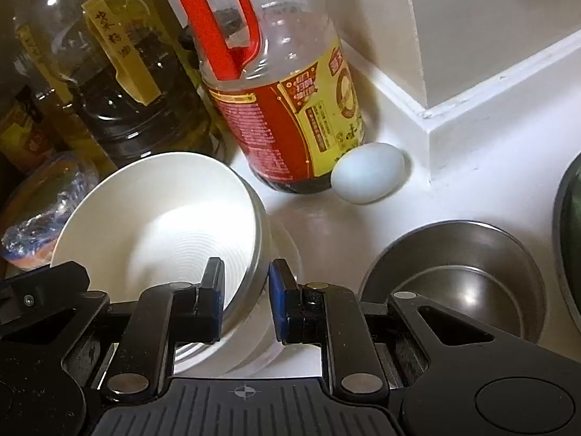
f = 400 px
Query: Determine the physical width of the egg.
A. 0.046 m B. 0.022 m
Result: A. 0.046 m
Query: Give me the range from the camera to the steel tray.
A. 0.116 m B. 0.372 m C. 0.208 m
Result: C. 0.208 m
Query: Which has the larger depth value, the egg or the steel bowl?
A. the steel bowl B. the egg
Result: B. the egg
